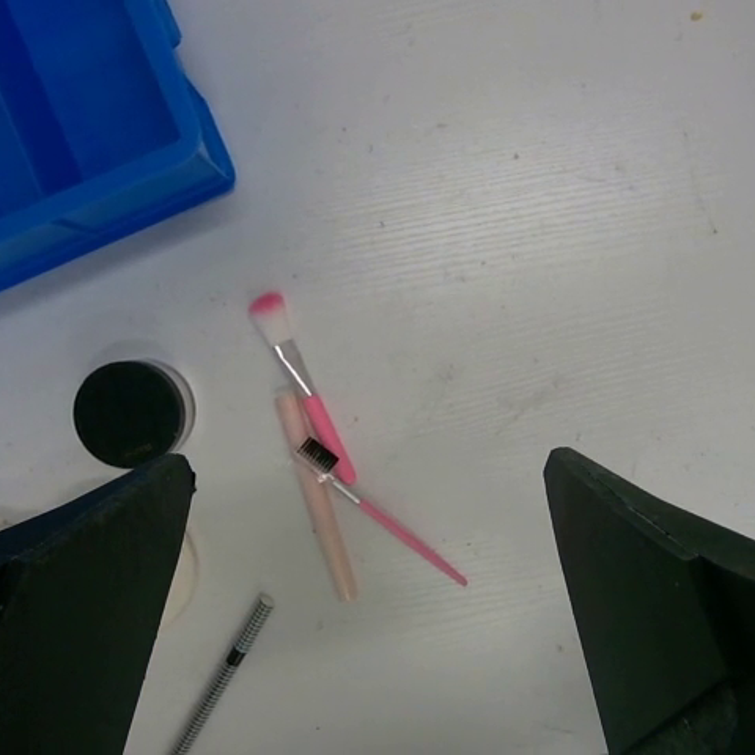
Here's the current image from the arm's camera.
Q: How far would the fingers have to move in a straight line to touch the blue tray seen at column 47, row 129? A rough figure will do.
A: 31 cm
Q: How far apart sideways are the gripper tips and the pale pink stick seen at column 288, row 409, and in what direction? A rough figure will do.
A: 5 cm to the left
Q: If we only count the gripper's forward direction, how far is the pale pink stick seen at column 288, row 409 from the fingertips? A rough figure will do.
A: 14 cm
